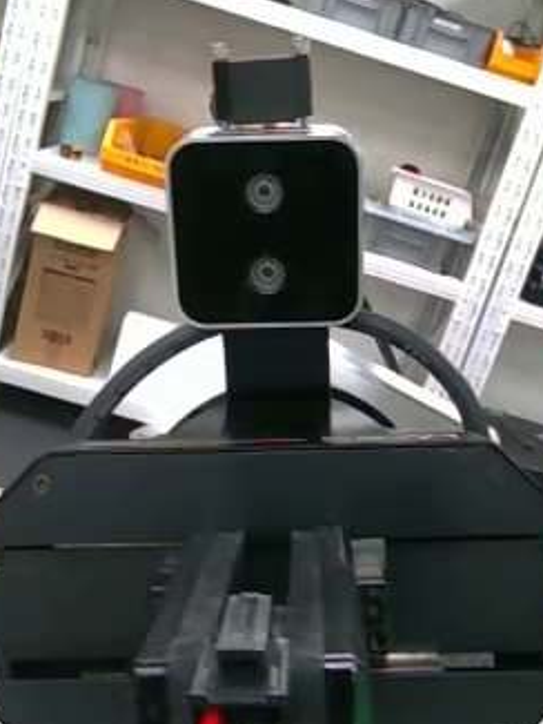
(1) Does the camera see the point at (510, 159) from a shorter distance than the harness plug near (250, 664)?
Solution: No
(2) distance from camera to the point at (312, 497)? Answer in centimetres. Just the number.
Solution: 17.8
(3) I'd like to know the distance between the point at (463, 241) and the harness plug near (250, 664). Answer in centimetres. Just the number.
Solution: 241.4
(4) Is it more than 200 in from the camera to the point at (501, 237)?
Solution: No
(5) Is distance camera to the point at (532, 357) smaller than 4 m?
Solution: Yes
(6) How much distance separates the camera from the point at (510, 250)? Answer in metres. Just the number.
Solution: 2.380
